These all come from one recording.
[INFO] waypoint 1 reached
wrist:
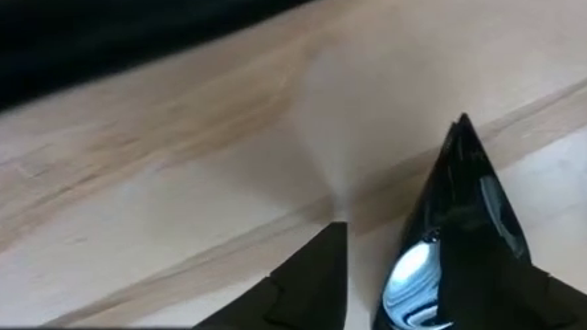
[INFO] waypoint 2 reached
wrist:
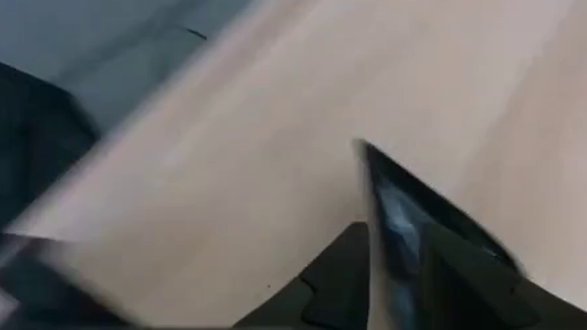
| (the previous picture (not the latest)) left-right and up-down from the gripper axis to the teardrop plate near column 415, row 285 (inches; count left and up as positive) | [-0.2, -0.5] |
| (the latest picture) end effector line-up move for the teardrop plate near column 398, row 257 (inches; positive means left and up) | [-0.1, -0.5] |
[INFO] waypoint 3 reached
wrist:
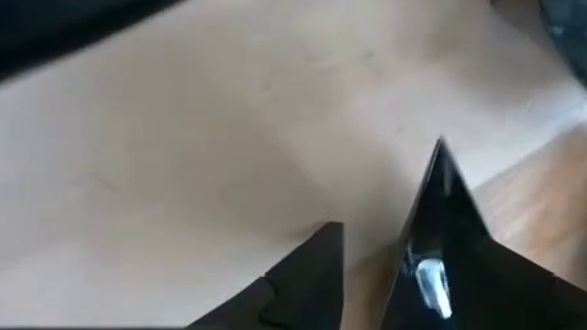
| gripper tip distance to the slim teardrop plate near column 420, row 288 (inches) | 0.5 |
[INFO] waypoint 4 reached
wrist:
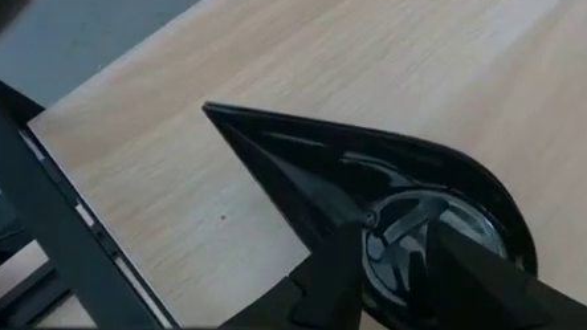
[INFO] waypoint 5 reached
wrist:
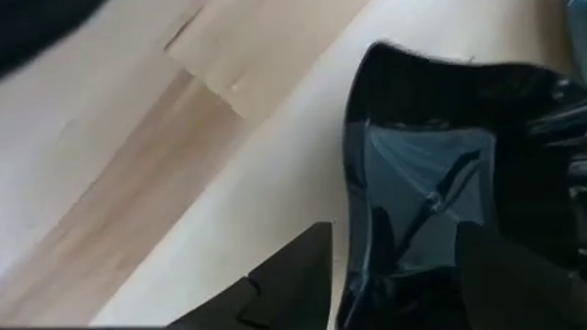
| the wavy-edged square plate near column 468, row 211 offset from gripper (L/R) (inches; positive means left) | -1.0 |
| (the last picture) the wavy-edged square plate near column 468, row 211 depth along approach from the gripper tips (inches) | 1.0 |
